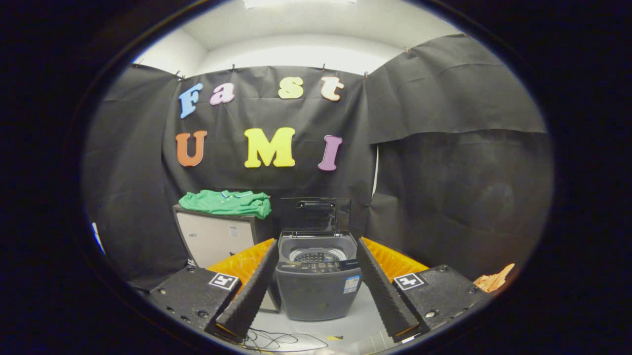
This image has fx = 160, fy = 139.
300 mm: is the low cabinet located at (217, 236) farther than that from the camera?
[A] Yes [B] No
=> [A] Yes
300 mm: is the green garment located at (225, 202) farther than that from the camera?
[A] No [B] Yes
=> [B] Yes
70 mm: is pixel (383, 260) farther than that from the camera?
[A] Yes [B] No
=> [A] Yes
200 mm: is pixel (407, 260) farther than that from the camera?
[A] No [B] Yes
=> [A] No
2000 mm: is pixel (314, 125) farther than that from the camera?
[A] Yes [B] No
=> [B] No
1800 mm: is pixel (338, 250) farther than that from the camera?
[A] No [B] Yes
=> [A] No
